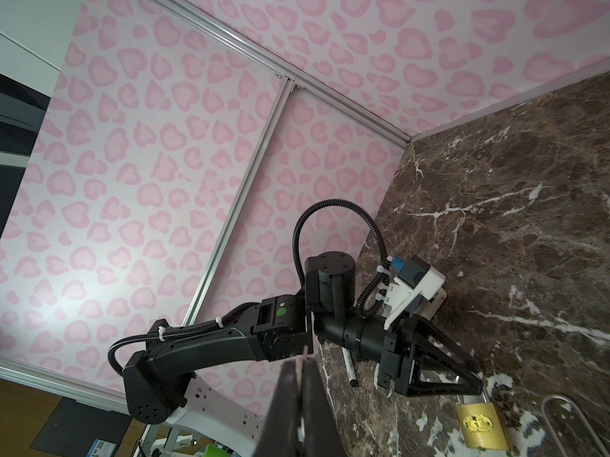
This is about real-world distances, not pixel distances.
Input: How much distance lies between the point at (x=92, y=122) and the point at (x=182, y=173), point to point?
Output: 26.1 cm
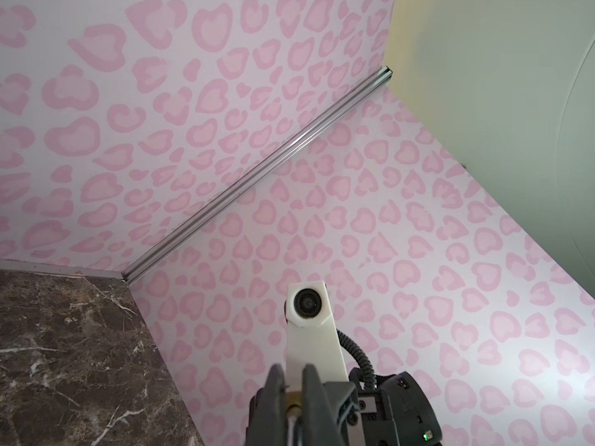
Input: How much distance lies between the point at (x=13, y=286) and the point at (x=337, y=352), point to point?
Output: 55.6 cm
